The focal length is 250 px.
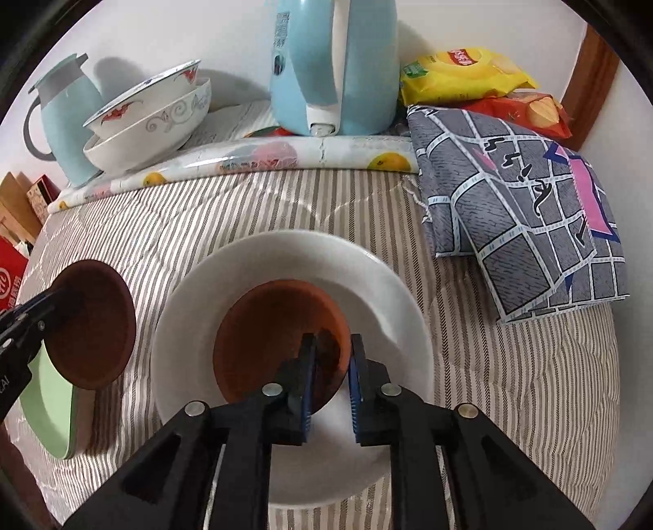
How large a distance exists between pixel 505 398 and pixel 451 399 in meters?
0.048

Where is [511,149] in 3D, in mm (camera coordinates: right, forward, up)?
(157, 156, 112)

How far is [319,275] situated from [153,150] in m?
0.252

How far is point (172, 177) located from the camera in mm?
210

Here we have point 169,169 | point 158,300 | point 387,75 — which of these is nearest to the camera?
point 158,300

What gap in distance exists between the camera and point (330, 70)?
13.3 cm

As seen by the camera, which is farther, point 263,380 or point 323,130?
point 323,130

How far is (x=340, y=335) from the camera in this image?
110mm

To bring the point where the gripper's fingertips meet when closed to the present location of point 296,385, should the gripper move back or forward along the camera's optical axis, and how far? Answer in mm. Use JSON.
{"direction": "back", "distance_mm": 47}

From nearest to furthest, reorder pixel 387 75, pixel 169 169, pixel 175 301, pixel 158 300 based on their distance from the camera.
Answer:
pixel 175 301
pixel 158 300
pixel 387 75
pixel 169 169

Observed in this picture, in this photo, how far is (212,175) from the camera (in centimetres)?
21.9

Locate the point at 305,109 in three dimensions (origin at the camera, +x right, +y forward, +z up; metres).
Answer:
(-0.025, 0.200, 0.161)

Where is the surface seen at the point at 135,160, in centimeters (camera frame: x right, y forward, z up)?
(-22.4, 19.5, 13.4)

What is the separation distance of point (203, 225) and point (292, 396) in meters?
0.177

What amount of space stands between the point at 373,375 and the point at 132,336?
0.382 feet

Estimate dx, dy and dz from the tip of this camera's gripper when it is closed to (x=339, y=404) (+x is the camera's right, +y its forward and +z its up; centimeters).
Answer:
(0.3, 0.6, -3.9)

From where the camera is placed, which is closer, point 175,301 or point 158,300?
point 175,301

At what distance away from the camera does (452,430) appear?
60 mm

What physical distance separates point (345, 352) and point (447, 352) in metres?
0.085

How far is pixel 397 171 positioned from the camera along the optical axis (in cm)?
22.3

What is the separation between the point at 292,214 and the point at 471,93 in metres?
0.252

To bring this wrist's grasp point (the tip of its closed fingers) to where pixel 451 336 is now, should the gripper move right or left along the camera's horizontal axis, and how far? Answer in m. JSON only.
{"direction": "right", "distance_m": 0.080}

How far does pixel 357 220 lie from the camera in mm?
195

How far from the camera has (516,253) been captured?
118mm

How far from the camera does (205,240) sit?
0.188 metres

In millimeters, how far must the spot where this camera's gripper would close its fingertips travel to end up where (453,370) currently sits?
84

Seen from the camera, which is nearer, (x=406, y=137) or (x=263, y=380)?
(x=263, y=380)
